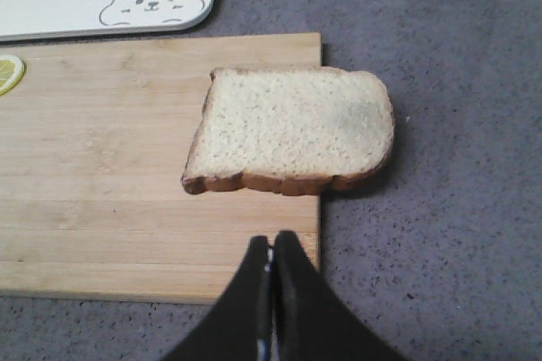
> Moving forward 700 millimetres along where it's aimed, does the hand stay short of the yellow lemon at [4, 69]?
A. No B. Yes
A.
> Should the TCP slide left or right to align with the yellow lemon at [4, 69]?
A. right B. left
B.
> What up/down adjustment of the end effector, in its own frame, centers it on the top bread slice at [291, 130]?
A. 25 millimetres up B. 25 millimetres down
B.
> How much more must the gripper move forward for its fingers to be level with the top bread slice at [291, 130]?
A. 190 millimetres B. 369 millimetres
A.
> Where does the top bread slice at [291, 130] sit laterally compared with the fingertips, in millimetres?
11 millimetres right
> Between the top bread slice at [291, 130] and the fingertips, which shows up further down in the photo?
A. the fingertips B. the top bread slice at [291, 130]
A.
